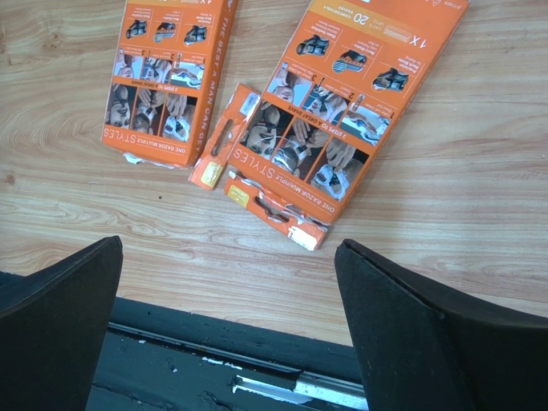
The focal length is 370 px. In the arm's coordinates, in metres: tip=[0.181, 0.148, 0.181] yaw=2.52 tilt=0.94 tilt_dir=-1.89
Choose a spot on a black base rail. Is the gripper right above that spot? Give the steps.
Black base rail: at (210, 351)
Spot straight below the gripper: (305, 225)
Offset right in the picture ≈ -0.097 m
Offset up in the picture ≈ -0.125 m
Picture right, in the arm's axes = (cos(yaw), sin(yaw)) = (cos(2.52), sin(2.52)) = (-0.813, 0.582)
Picture up, in the arm's axes = (-sin(yaw), cos(yaw)) = (-0.582, -0.813)
Move = offset right * picture right + offset up * picture up = -0.097 * (-0.813, 0.582) + (-0.125) * (-0.582, -0.813) = (0.152, 0.045) m
Goal = tip + move = (0.181, 0.148) + (0.152, 0.045) = (0.333, 0.193) m
Length of the move = sqrt(0.152^2 + 0.045^2) = 0.159 m
Lined up (within 0.02 m)? 0.159 >= 0.02, so no
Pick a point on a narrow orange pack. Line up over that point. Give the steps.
Narrow orange pack: at (223, 137)
Spot straight below the gripper: (305, 225)
Offset right in the picture ≈ -0.073 m
Offset up in the picture ≈ 0.077 m
Picture right, in the arm's axes = (cos(yaw), sin(yaw)) = (cos(2.52), sin(2.52)) = (-0.813, 0.582)
Picture up, in the arm's axes = (-sin(yaw), cos(yaw)) = (-0.582, -0.813)
Move = offset right * picture right + offset up * picture up = -0.073 * (-0.813, 0.582) + 0.077 * (-0.582, -0.813) = (0.015, -0.105) m
Goal = tip + move = (0.181, 0.148) + (0.015, -0.105) = (0.196, 0.043) m
Length of the move = sqrt(0.015^2 + (-0.105)^2) = 0.106 m
Lined up to begin with (within 0.02 m)? 0.106 >= 0.02, so no
